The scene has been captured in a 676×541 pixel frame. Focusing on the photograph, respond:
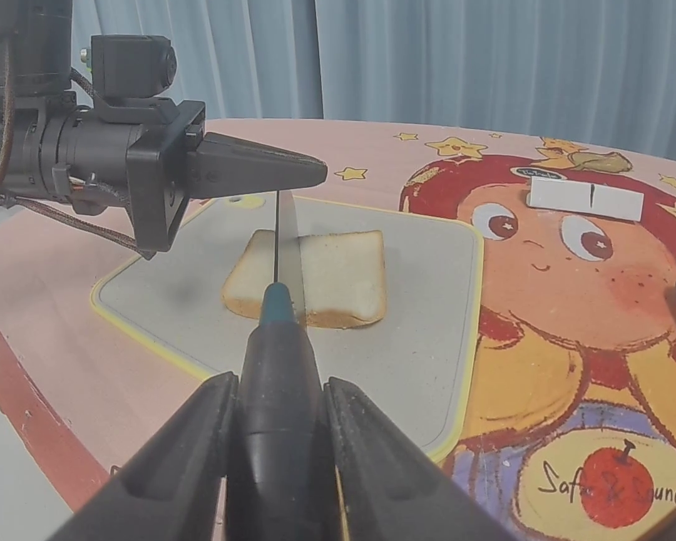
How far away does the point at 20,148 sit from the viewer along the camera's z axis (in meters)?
0.111

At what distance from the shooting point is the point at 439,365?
0.558ft

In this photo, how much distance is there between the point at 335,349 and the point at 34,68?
0.220 metres

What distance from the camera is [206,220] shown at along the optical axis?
290 millimetres

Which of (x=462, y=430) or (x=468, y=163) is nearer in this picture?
(x=462, y=430)

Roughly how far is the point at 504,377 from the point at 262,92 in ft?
3.901

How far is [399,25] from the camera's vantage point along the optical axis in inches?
30.82

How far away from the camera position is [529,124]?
0.840 m

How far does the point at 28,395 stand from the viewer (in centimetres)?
14.2

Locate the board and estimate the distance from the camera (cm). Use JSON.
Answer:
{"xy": [414, 336], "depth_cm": 18.5}

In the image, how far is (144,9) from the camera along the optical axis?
3.189 feet

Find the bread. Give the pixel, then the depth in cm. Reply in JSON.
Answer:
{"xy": [313, 280], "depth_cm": 20.4}

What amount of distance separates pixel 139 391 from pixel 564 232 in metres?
0.335

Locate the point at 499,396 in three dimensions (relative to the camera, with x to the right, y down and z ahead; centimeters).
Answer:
(8.2, 6.4, 15.7)

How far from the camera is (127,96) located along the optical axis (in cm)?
12.1

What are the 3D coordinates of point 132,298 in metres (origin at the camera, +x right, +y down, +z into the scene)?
(-0.148, 0.025, 0.210)

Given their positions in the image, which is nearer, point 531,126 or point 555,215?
point 555,215

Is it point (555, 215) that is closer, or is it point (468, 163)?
point (555, 215)

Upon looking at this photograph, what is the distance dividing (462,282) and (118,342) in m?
0.228
